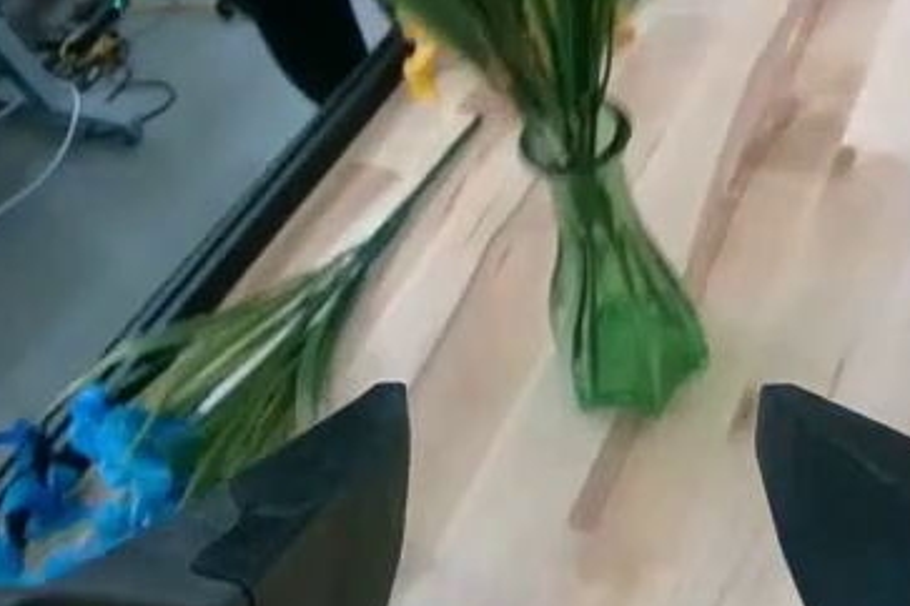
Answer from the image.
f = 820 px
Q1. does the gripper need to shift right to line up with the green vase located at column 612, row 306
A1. Yes.

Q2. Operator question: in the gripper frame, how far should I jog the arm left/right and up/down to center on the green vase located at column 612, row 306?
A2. Right by 26 millimeters, then down by 60 millimeters.

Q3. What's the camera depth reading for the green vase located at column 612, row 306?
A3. 306 millimeters.

